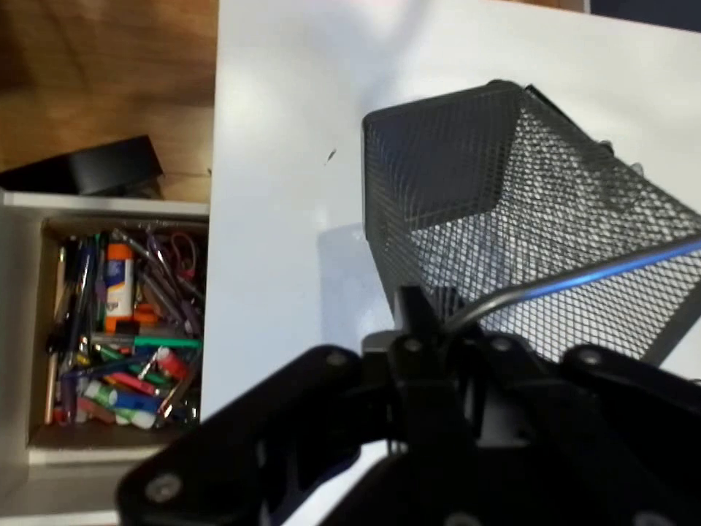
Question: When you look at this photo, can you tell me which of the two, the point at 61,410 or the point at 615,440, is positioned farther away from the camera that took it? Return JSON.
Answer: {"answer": "point at 61,410"}

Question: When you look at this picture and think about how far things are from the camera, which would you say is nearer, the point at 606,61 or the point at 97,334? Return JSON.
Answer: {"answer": "point at 606,61"}

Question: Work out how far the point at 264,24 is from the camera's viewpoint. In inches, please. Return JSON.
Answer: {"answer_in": 11.7}

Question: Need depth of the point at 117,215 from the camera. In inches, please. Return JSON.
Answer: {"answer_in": 21.5}

